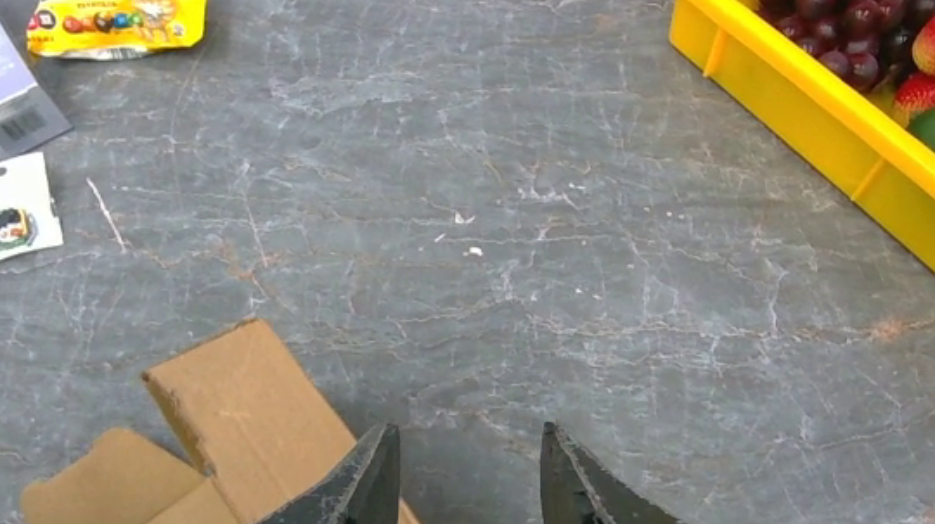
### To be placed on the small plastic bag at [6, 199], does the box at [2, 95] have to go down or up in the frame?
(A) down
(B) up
(A) down

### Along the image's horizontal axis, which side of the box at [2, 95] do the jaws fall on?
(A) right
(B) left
(A) right

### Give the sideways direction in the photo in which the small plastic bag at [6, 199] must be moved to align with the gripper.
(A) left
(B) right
(B) right

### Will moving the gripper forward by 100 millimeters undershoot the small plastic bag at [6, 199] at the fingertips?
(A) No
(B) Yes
(B) Yes

